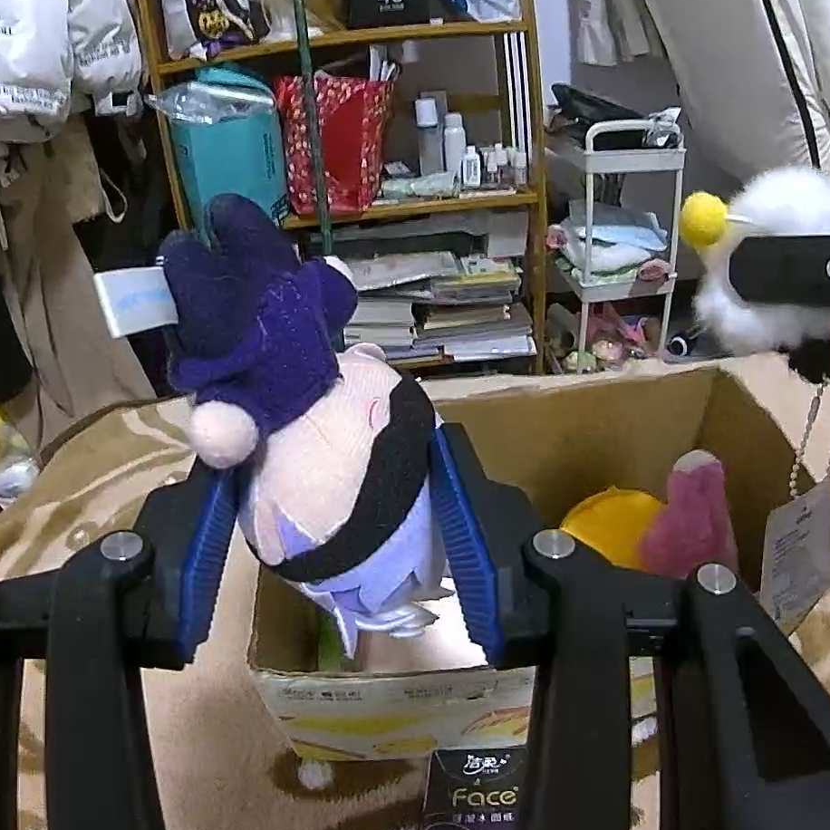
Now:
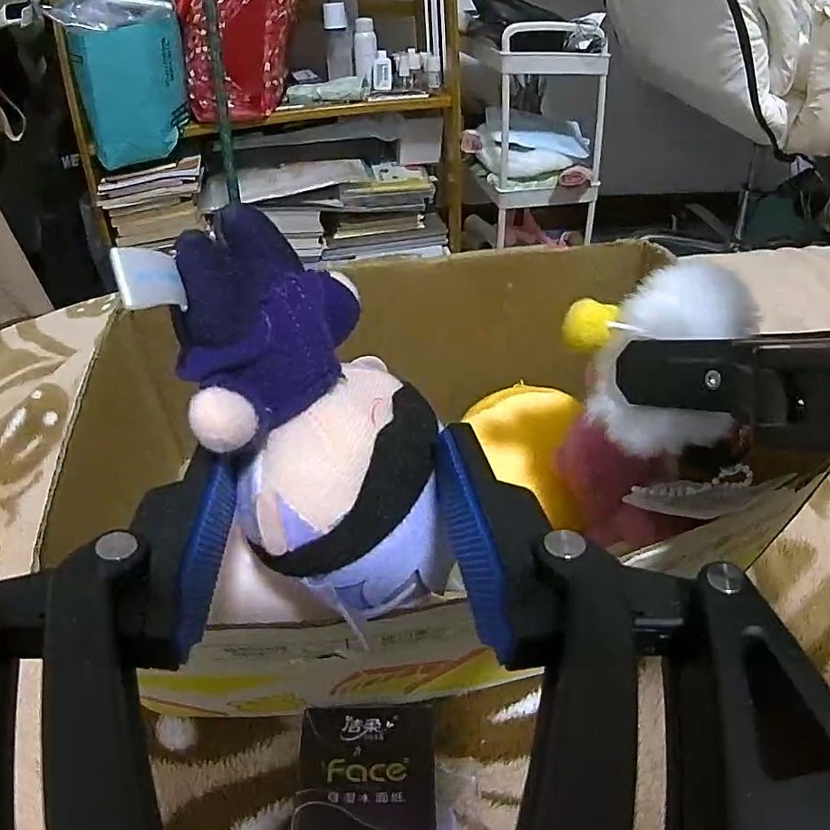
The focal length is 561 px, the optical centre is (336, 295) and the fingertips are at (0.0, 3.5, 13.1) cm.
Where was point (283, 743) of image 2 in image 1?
[409, 780]
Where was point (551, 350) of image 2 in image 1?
[635, 459]
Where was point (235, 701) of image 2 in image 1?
[378, 744]
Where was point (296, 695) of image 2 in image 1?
[433, 737]
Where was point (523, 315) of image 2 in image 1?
[612, 424]
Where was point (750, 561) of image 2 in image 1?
[789, 629]
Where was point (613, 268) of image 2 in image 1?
[689, 390]
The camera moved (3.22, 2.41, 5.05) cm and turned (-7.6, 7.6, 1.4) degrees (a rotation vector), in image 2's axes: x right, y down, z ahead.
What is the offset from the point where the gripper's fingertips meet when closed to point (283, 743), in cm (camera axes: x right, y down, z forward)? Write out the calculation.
Same point in image 1: (409, 780)
Lens distortion: too large to triangulate
Estimated depth ≈ 16.2 cm
Right of the camera ≈ -2.0 cm
Down from the camera ≈ 17.1 cm
From the fingertips = (right, down, depth) - fingertips = (-2.0, 17.1, 16.2) - (0.0, 3.5, 13.1) = (-2.0, 13.6, 3.1) cm
Between the fingers? no
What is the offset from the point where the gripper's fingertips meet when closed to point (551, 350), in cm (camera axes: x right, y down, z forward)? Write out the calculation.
Same point in image 1: (635, 459)
Lens distortion: too large to triangulate
Estimated depth ≈ 26.4 cm
Right of the camera ≈ 10.7 cm
Down from the camera ≈ 2.7 cm
From the fingertips = (right, down, depth) - fingertips = (10.7, 2.7, 26.4) - (0.0, 3.5, 13.1) = (10.7, -0.8, 13.3) cm
Between the fingers? no
